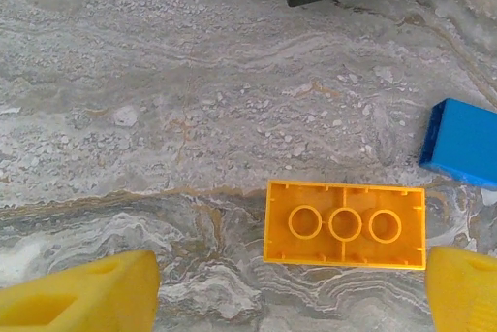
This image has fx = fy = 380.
**hey, in this photo is the yellow lego near x=320, y=223 on the left or right side of the blue lego near x=475, y=145?
[A] left [B] right**
[A]

**Judging by the image, which way, down or up, should the blue lego near x=475, y=145 go to reach the yellow lego near x=320, y=223?
[A] up [B] down**
[B]

**Would the yellow lego near x=320, y=223 be too wide for fingers opened to 2 cm?
[A] No [B] Yes**
[B]

